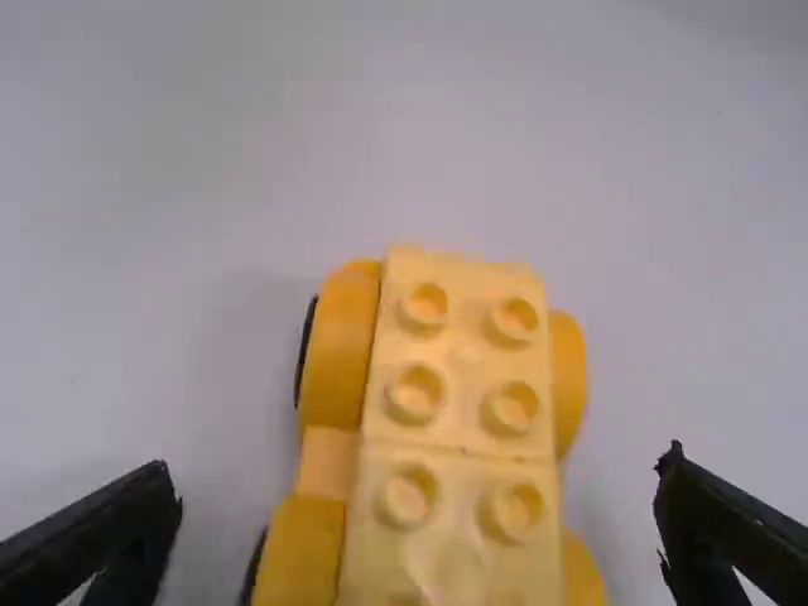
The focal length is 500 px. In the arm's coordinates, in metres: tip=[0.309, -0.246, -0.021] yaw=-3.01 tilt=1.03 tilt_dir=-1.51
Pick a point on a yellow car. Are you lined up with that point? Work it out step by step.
Yellow car: at (461, 429)
Going straight down, the gripper lands at: (417, 486)
Offset right in the image ~ 0.004 m
Offset up in the image ~ 0.003 m
Image right, in the arm's axes = (cos(yaw), sin(yaw)) = (cos(-3.01), sin(-3.01)) = (-0.991, -0.131)
Image up, in the arm's axes = (-sin(yaw), cos(yaw)) = (0.131, -0.991)
Move = offset right * image right + offset up * image up = 0.004 * (-0.991, -0.131) + 0.003 * (0.131, -0.991) = (-0.004, -0.003) m
Goal = tip + move = (0.309, -0.246) + (-0.004, -0.003) = (0.305, -0.249) m
Length of the move = sqrt((-0.004)**2 + (-0.003)**2) = 0.005 m
Lined up (within 0.02 m)? 0.005 < 0.02, so yes
